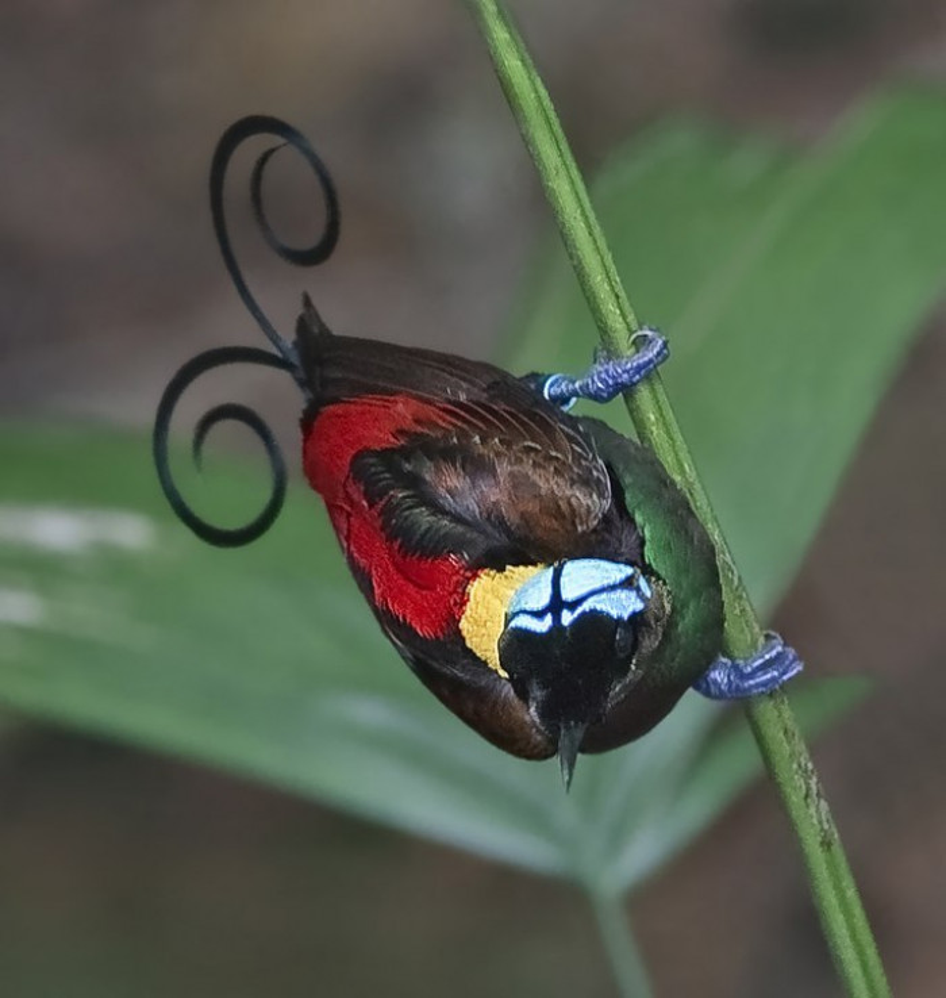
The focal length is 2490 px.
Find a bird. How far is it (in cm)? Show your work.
Pixel: (488, 521)
Endpoints: (212, 218), (753, 694)
Apparent size = sqrt((753 - 212)^2 + (694 - 218)^2) = 721 px
Real size ≈ 14.5 cm
Depth = focal length * real size / apparent size = 2490 * 14.5 / 721 = 50.1 cm
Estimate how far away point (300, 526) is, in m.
0.656
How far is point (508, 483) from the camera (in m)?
0.498
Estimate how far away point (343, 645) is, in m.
0.636
